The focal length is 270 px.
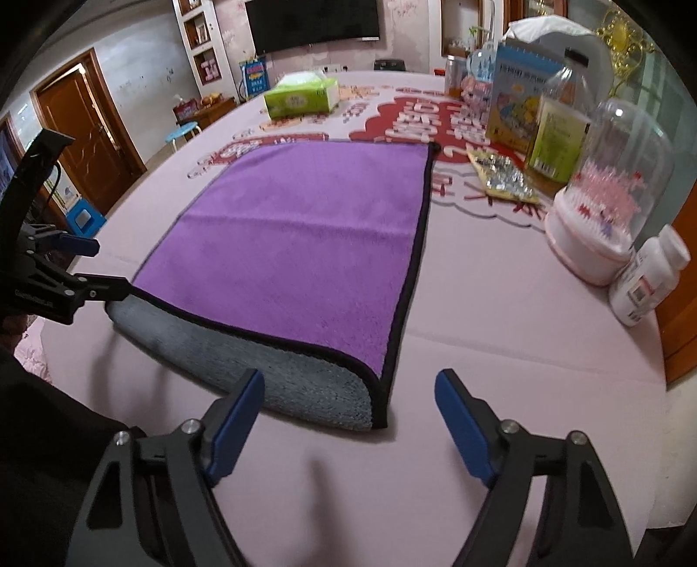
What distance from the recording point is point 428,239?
22.4 cm

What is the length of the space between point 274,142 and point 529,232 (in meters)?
0.39

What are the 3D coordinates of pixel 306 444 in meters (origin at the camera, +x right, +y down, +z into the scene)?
(-0.027, 0.089, 0.146)

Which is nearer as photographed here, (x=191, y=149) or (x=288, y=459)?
(x=288, y=459)

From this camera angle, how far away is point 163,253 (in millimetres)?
250

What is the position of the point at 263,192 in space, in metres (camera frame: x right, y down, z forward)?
(-0.101, -0.124, 0.281)

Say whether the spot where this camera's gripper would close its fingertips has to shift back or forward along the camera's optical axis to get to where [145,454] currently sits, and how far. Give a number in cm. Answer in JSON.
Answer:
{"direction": "back", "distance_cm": 7.6}

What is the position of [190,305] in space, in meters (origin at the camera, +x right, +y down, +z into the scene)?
(-0.141, 0.005, 0.205)

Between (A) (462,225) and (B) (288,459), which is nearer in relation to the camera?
(B) (288,459)

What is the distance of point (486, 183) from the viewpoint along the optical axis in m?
0.26

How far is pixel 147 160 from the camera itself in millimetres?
2418

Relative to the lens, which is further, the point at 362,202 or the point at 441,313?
the point at 362,202

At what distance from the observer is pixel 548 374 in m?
0.15

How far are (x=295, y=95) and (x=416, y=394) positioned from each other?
1.763ft

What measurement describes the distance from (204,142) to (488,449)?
0.66m

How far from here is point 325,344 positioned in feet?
0.58

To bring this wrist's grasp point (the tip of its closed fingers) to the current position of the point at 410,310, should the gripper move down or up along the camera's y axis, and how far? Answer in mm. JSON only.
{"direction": "up", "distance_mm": 29}

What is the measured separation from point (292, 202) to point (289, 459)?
238 mm

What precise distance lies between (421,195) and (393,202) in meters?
0.03

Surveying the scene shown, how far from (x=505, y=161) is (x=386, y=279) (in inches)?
10.57

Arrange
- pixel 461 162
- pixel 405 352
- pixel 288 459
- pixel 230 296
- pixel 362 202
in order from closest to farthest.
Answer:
pixel 288 459 → pixel 405 352 → pixel 230 296 → pixel 362 202 → pixel 461 162

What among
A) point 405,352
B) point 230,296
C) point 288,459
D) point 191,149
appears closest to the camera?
point 288,459

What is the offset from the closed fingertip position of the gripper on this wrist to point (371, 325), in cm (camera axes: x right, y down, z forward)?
(1.4, -1.9, 5.3)

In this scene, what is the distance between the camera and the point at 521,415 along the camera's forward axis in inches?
5.47

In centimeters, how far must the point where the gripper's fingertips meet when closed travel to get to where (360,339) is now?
4.9

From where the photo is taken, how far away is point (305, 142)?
0.35m

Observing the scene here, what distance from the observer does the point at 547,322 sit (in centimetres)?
17.0
